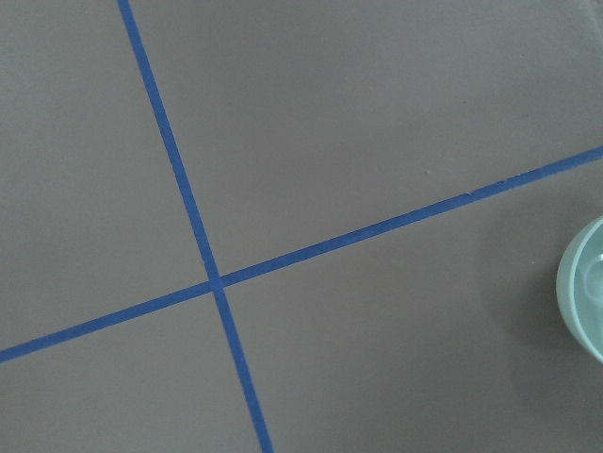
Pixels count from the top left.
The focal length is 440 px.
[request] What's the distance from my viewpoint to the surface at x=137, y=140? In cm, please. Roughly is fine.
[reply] Estimated at 39 cm.
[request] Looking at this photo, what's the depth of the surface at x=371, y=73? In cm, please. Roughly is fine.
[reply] 39 cm from the camera.
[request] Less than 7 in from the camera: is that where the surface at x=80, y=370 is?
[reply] Nope
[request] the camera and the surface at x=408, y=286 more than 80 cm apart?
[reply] Nope
